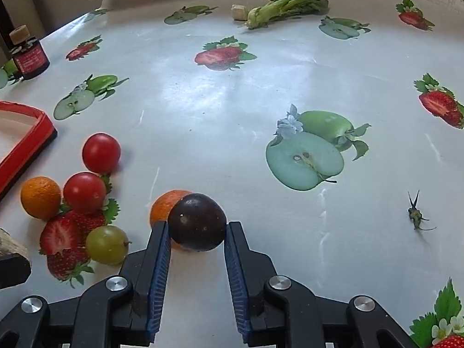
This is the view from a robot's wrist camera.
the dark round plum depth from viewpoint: 112 millimeters
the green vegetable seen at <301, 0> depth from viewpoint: 372 millimeters
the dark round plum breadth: 24 millimeters
